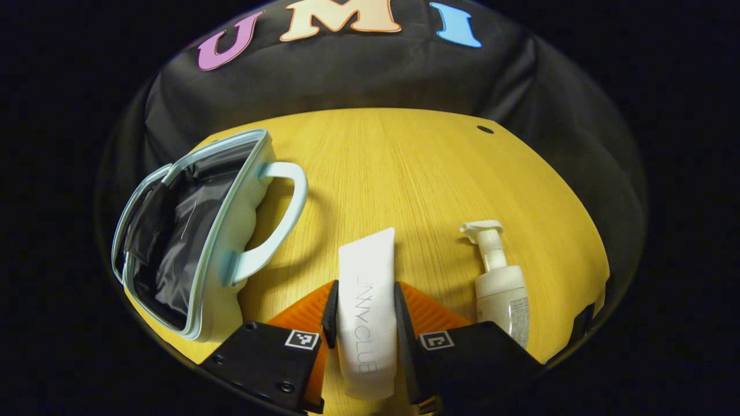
Weighing point (301, 343) against the wooden table located at (404, 173) for camera distance, the nearer is point (301, 343).
From the viewpoint of this photo, the white tube located at (369, 300) is 11.3 centimetres away.
The distance from the camera to point (291, 184) exceeds that to the white pump bottle located at (500, 283) by 12.9 centimetres.
The depth of point (323, 249) is 17.4 centimetres.
